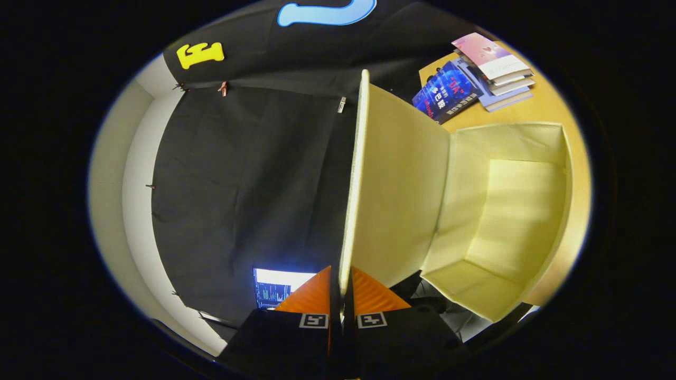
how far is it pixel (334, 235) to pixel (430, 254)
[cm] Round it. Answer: 66cm
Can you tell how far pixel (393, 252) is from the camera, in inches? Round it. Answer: Around 7in.
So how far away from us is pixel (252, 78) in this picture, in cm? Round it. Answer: It's 60cm away.
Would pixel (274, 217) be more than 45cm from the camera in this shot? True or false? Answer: True
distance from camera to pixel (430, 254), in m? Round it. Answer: Maybe 0.24m.
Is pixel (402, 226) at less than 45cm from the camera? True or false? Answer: True
